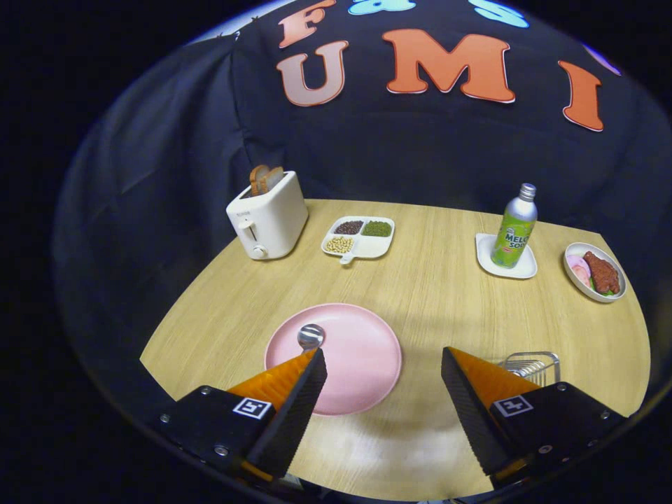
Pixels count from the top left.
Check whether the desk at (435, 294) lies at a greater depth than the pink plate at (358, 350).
Yes

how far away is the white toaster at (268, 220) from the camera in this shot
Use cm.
It's roughly 45.7 cm from the lens.

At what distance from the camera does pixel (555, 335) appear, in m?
0.218 m from the camera.

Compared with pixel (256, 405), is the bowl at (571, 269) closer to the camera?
No

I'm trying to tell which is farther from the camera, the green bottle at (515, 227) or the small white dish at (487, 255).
The small white dish is deeper.

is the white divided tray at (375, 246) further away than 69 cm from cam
No

